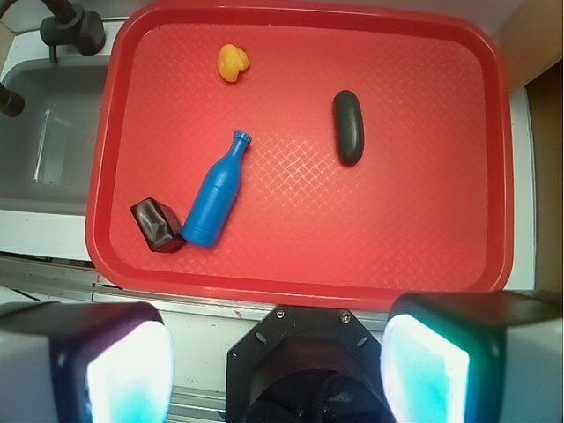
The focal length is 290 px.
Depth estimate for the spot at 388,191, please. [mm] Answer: Approximately 302 millimeters.
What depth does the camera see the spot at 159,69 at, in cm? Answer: The camera is 32.2 centimeters from the spot at 159,69.
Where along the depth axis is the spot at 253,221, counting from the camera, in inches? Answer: That's 12.0 inches.
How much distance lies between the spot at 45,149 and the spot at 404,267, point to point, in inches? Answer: About 16.9 inches, straight-line.
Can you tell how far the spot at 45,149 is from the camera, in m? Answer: 0.329 meters or so.
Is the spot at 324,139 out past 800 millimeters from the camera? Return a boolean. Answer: false
